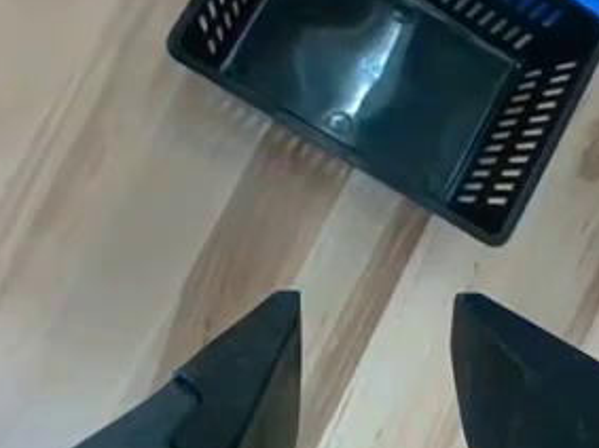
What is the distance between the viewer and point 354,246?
325mm

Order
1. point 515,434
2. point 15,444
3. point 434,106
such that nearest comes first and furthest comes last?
point 515,434
point 15,444
point 434,106

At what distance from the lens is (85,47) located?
31.1 centimetres

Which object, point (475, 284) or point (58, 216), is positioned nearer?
point (58, 216)

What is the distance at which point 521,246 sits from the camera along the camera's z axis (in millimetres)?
336

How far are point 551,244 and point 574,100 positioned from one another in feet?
0.27

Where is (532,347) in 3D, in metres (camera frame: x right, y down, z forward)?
(0.028, 0.015, 0.083)

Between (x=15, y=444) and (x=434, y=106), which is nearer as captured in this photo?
(x=15, y=444)

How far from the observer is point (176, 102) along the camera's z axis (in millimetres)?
316

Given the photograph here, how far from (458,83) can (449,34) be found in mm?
24

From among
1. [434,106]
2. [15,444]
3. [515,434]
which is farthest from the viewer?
[434,106]

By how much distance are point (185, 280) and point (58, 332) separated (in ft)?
0.19

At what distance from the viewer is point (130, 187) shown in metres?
0.31

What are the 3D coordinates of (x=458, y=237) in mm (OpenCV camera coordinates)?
(78, 7, 333)

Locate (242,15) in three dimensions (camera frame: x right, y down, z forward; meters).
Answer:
(-0.026, -0.096, 0.313)

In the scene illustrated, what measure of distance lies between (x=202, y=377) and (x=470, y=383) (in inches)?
1.57

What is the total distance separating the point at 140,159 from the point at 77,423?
4.73 inches

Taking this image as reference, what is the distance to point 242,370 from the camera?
77mm

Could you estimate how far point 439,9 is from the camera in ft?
1.08

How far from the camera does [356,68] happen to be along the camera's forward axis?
32.6 centimetres

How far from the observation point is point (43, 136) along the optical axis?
0.31 m

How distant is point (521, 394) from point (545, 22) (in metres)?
0.27

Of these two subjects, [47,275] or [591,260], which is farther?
[591,260]
